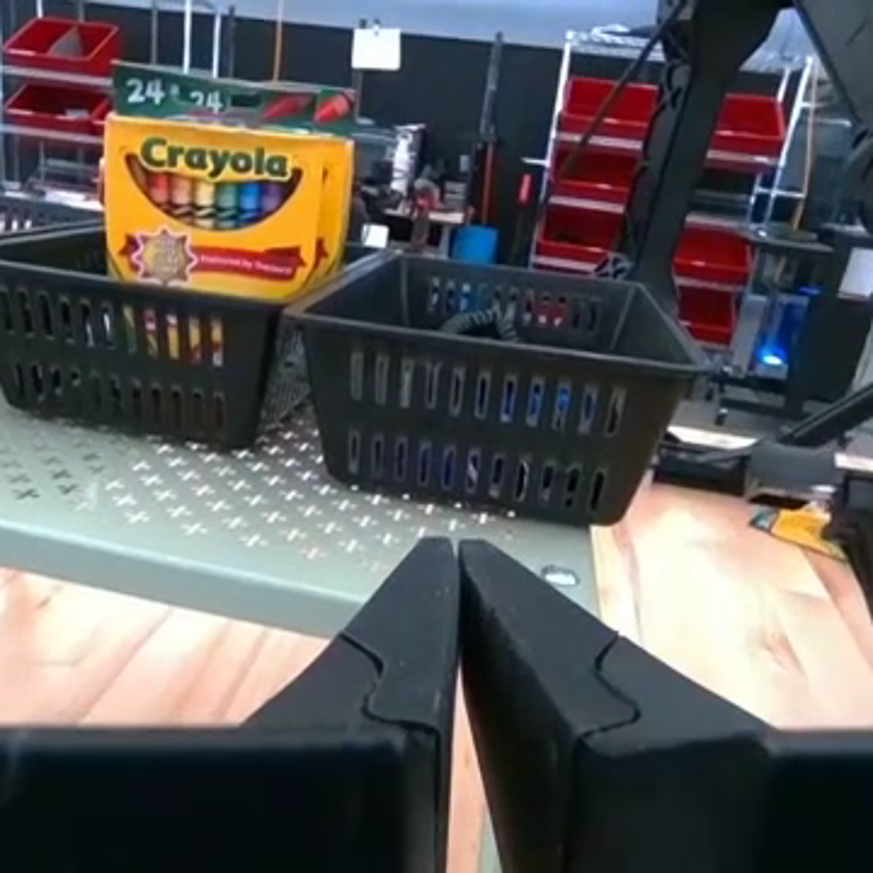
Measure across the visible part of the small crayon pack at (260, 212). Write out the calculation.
Actual span ~ 8.7 cm
Endpoints: (107, 198), (346, 221)
Apparent span = sqrt((346 - 107)**2 + (221 - 198)**2) = 240 px
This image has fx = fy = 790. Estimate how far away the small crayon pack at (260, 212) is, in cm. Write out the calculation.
Distance = focal length * actual span / apparent span = 790 * 8.7 / 240 = 28.6 cm
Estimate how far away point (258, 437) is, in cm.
26.3
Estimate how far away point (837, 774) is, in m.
0.04
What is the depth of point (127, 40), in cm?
419.8
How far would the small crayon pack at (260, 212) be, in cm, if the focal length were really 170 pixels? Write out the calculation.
Distance = focal length * actual span / apparent span = 170 * 8.7 / 240 = 6.2 cm
